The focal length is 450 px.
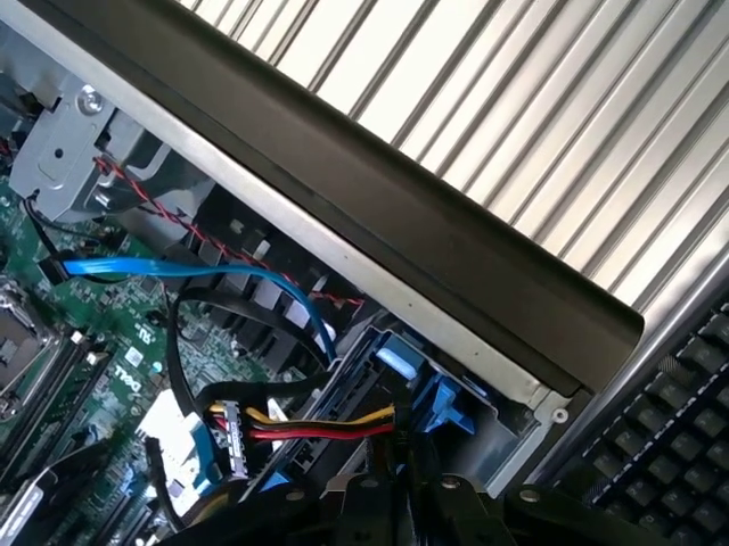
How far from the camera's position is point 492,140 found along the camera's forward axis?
0.317 m

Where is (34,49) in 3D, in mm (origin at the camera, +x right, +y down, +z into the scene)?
(-196, -137, 265)

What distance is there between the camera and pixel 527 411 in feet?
0.516

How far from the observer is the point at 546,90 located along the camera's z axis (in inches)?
12.18

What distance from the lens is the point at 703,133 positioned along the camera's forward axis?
291 millimetres

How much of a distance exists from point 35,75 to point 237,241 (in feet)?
0.547

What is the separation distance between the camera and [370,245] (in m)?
0.160

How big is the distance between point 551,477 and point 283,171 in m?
0.261

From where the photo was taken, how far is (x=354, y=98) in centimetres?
33.5

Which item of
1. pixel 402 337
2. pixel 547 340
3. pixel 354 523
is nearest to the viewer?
pixel 354 523

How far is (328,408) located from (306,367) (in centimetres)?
8.9

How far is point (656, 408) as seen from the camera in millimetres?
269

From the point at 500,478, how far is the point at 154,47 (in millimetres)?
207

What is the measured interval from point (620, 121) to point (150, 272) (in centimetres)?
30.7

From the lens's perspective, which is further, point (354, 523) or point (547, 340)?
point (547, 340)

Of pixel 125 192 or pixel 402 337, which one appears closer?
pixel 402 337

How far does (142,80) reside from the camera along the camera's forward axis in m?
0.177

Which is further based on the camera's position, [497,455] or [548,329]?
[497,455]

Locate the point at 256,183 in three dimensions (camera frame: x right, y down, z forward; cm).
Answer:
(-4.0, -3.5, 16.8)

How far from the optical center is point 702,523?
0.864 feet

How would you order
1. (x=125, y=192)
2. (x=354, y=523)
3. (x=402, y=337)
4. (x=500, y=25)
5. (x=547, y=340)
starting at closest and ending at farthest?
(x=354, y=523)
(x=547, y=340)
(x=402, y=337)
(x=125, y=192)
(x=500, y=25)

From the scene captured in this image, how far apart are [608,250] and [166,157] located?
0.279m

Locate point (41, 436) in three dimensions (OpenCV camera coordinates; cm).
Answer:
(-24.7, 12.1, 33.9)
